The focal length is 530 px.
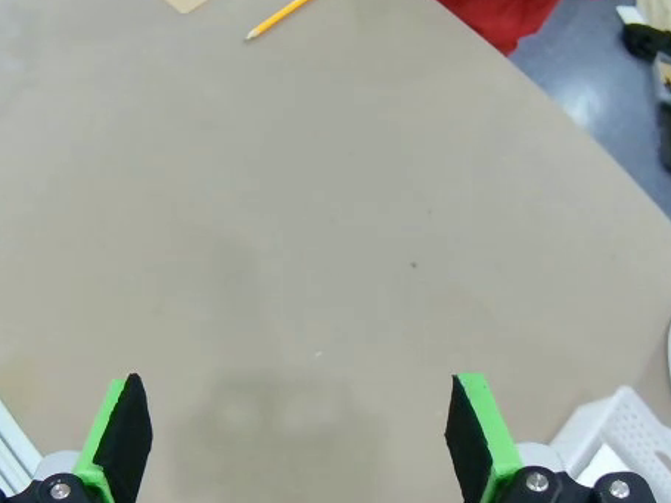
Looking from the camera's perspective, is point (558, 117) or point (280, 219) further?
point (558, 117)

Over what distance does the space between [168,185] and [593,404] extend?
0.418 metres

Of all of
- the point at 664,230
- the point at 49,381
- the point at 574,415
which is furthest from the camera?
the point at 664,230

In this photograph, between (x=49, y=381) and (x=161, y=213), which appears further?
(x=161, y=213)

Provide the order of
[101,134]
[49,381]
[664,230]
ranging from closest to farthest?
1. [49,381]
2. [101,134]
3. [664,230]

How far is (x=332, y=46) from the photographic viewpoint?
51.9 centimetres

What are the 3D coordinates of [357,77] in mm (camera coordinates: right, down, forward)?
(23, -172, 511)

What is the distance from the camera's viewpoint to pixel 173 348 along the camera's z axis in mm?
415

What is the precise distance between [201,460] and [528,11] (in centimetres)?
72.7

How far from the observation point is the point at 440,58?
0.532m

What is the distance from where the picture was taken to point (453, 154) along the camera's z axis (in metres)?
0.499

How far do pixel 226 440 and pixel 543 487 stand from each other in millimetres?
353

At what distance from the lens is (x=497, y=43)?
0.765 meters

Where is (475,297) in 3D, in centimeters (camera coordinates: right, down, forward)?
(12.3, 4.0, 45.9)

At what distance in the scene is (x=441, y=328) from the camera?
44.7 cm

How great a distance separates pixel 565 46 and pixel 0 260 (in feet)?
6.159

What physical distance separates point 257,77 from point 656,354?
48.4cm

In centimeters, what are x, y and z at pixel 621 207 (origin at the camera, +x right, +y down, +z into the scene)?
(30.1, -4.5, 50.7)

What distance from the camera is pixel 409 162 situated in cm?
48.9

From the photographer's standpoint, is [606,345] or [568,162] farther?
[568,162]

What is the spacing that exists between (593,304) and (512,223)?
0.369 ft

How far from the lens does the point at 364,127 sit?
0.495 metres

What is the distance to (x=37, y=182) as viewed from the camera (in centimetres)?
44.1
